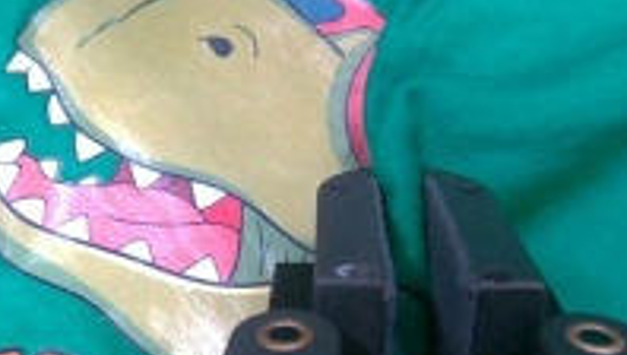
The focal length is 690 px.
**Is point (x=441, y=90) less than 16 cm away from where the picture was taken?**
yes

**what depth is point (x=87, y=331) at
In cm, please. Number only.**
11.0

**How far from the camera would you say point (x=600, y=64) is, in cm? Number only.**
10.2

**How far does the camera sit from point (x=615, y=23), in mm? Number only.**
108

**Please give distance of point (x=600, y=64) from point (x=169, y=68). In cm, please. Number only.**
7.5

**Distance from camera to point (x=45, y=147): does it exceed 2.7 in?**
yes

